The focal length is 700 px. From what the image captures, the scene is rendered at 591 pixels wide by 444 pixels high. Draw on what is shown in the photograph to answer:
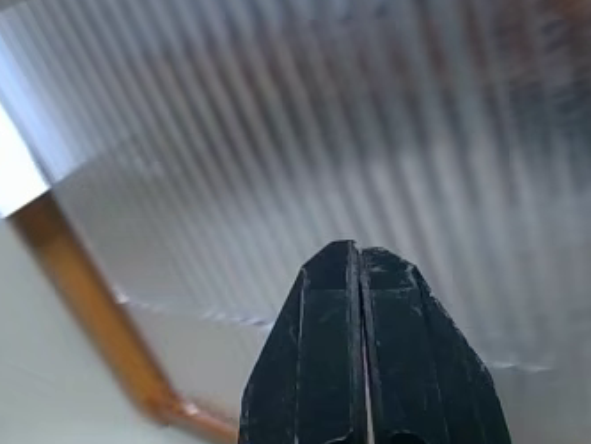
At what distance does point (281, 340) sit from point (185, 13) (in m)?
0.094

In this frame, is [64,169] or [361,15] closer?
[361,15]

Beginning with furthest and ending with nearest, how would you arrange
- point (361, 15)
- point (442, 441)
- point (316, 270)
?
1. point (361, 15)
2. point (316, 270)
3. point (442, 441)

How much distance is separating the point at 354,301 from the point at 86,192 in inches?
6.44

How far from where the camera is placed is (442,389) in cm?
7.8

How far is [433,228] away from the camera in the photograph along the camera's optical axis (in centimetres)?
15.8

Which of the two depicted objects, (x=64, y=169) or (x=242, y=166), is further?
(x=64, y=169)

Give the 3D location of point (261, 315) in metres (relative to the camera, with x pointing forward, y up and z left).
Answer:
(0.219, -0.029, 0.010)

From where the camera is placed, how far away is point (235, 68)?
164 millimetres

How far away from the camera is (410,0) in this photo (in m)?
0.125

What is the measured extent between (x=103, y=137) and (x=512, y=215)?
12.4cm

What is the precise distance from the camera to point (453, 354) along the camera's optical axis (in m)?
0.083

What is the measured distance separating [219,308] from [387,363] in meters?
0.154

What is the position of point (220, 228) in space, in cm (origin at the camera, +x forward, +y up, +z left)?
(20.5, -0.2, 2.1)

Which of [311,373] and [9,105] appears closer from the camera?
[311,373]

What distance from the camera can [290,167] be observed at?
0.172 m

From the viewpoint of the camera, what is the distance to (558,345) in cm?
15.2

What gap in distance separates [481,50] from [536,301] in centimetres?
5.6

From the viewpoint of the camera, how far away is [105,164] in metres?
0.219

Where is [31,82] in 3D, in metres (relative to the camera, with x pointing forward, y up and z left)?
(0.212, 0.043, 0.081)

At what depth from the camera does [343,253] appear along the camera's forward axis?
0.109 m

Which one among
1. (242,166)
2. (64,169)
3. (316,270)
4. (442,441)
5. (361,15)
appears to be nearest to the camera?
(442,441)
